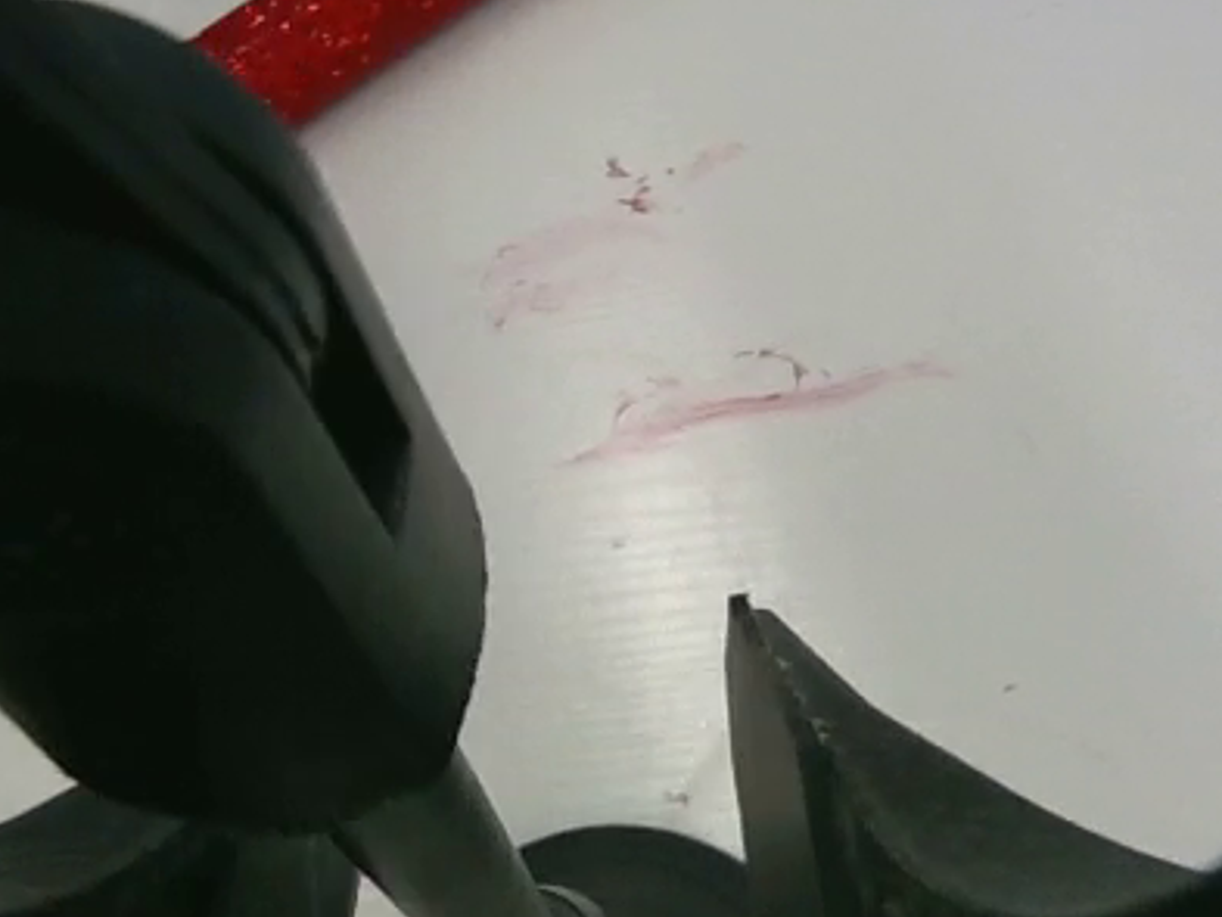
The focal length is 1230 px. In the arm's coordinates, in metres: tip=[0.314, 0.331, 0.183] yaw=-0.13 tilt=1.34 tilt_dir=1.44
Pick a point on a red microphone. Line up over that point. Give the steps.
Red microphone: pixel (315, 35)
Going straight down, the gripper lands at: (603, 861)
Gap right in the image ≈ -0.086 m
Gap up in the image ≈ 0.248 m
Image right, in the arm's axes = (cos(yaw), sin(yaw)) = (cos(-0.13), sin(-0.13)) = (0.992, -0.130)
Image up, in the arm's axes = (-sin(yaw), cos(yaw)) = (0.130, 0.992)
Move = gap right · image right + gap up · image up = -0.086 · (0.992, -0.130) + 0.248 · (0.130, 0.992) = (-0.053, 0.257) m
New position = tip + move = (0.314, 0.331) + (-0.053, 0.257) = (0.261, 0.588) m
Distance to move = √((-0.053)² + 0.257²) = 0.262 m
Lined up already (within 0.02 m)? 0.262 ≥ 0.02, so no
